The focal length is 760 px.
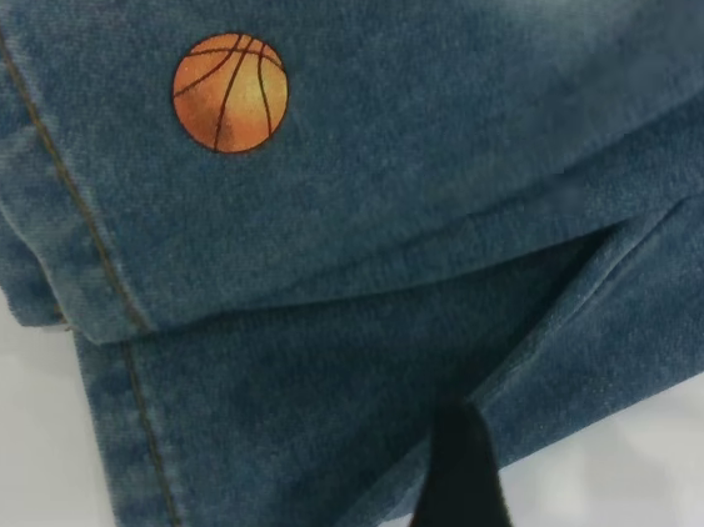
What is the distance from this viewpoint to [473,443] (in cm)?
10.9

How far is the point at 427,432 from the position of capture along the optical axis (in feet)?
0.656

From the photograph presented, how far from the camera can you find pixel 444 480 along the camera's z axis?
0.099 metres

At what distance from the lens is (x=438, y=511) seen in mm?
92
